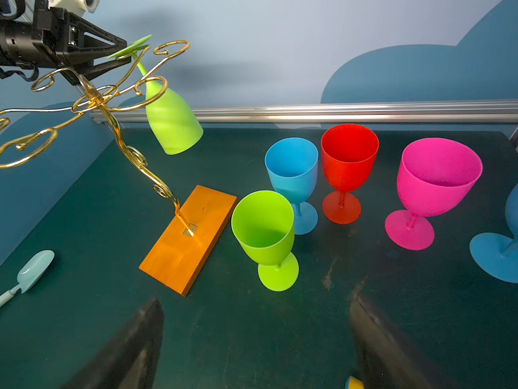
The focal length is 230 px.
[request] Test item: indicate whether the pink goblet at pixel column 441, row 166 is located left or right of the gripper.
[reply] Right.
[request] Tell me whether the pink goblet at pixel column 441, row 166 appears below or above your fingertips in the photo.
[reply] Above.
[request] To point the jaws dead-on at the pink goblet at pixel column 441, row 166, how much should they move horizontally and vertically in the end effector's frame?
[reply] Right by 10.9 inches and down by 2.0 inches.
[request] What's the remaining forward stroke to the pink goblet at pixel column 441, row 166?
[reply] 9.3 inches.
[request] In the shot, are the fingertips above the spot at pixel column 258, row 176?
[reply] No.
